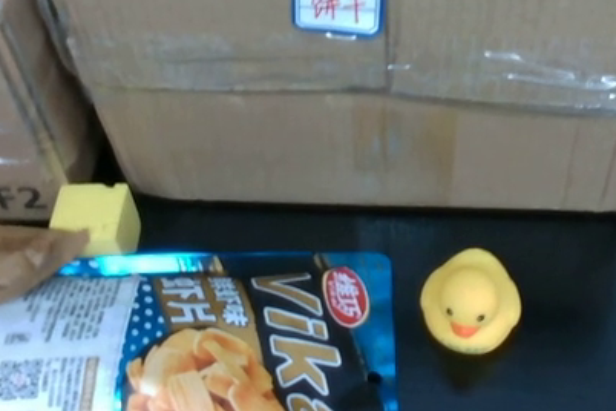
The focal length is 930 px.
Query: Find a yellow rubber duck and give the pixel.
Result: (471,299)
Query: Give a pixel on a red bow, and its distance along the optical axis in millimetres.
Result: I can't see the red bow here.
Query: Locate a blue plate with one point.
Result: I'd need a view that shows the blue plate, and this one doesn't.
